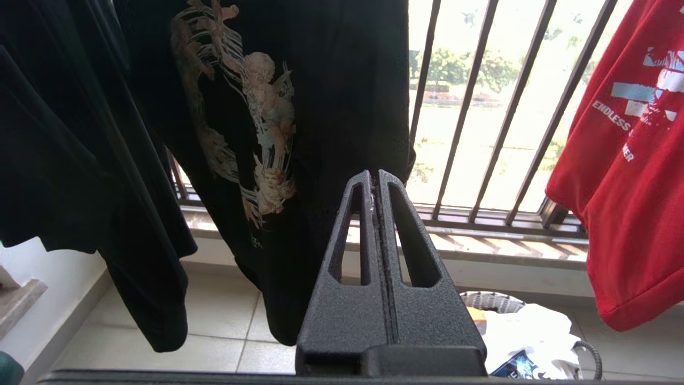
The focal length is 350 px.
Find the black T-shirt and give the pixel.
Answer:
(298, 97)

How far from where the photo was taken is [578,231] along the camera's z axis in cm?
120.2
